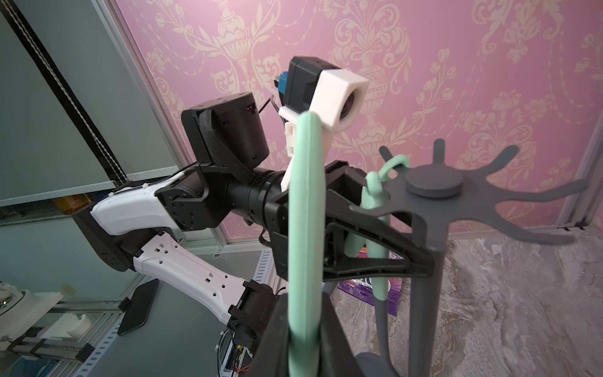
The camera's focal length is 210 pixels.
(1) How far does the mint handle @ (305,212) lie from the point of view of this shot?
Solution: I'd estimate 63 mm.
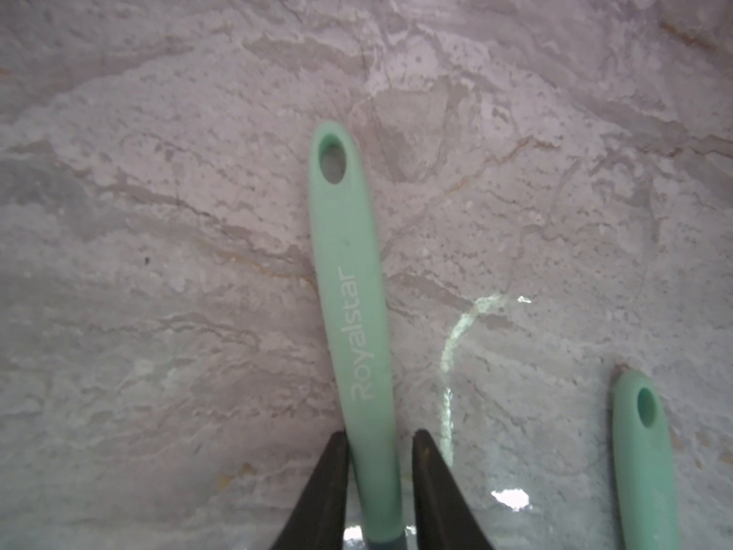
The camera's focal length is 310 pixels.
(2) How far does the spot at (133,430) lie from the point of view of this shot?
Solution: I'd estimate 91 mm.
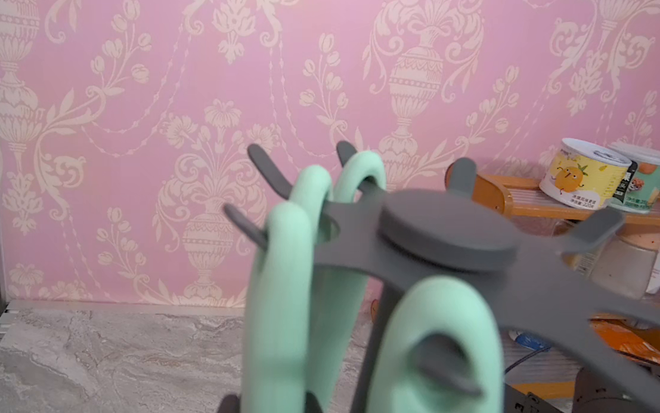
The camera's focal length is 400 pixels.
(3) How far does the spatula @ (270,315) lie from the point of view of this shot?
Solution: I'd estimate 72 mm.
